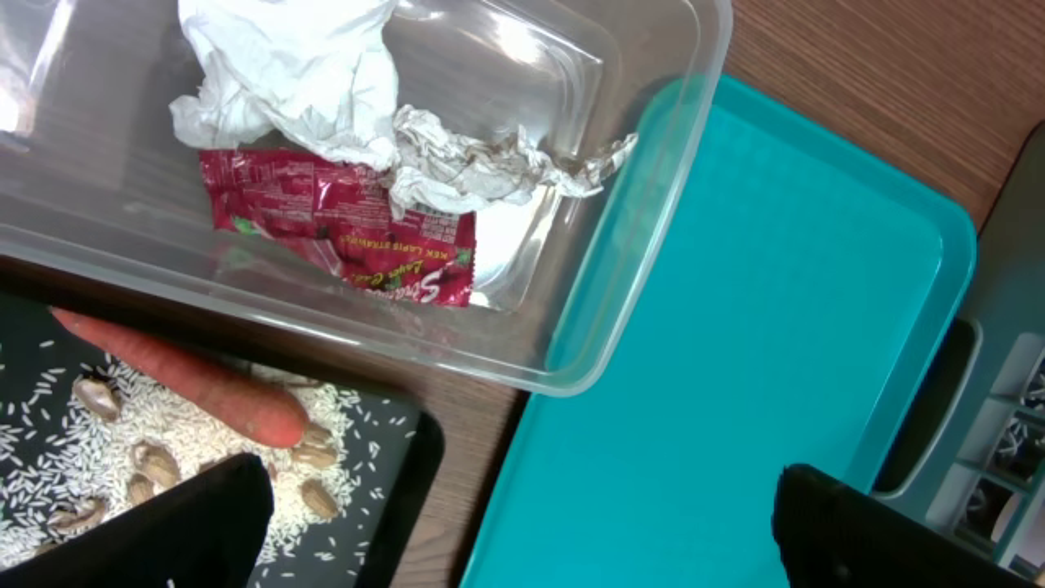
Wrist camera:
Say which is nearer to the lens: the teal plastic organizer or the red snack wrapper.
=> red snack wrapper
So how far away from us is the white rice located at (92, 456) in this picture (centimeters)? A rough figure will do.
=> 28
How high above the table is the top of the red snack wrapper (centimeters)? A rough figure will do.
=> 5
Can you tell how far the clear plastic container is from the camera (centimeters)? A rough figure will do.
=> 25
